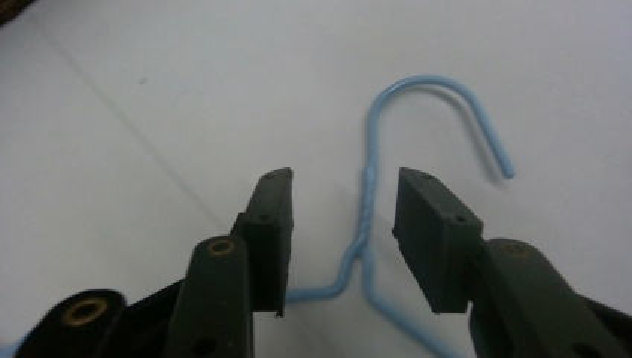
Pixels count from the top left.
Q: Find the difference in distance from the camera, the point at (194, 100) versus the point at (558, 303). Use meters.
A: 0.112 m
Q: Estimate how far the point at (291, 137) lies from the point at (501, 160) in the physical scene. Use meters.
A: 0.092 m
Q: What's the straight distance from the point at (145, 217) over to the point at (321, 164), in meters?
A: 0.085 m
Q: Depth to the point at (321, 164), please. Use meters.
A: 0.147 m
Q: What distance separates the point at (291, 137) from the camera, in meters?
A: 0.153 m
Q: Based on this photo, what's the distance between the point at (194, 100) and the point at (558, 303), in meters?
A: 0.163 m
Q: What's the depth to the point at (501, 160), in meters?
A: 0.137 m
